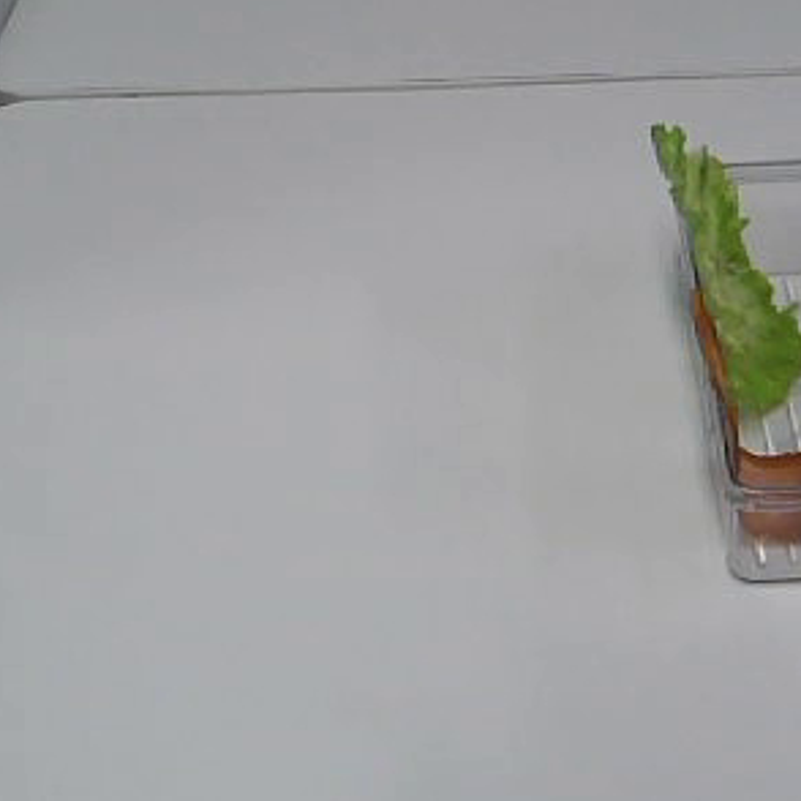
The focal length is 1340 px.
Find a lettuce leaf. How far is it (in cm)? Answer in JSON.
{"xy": [761, 336], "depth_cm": 50.9}
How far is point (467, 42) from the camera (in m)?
0.72
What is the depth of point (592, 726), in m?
0.43
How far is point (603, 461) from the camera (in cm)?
51.2
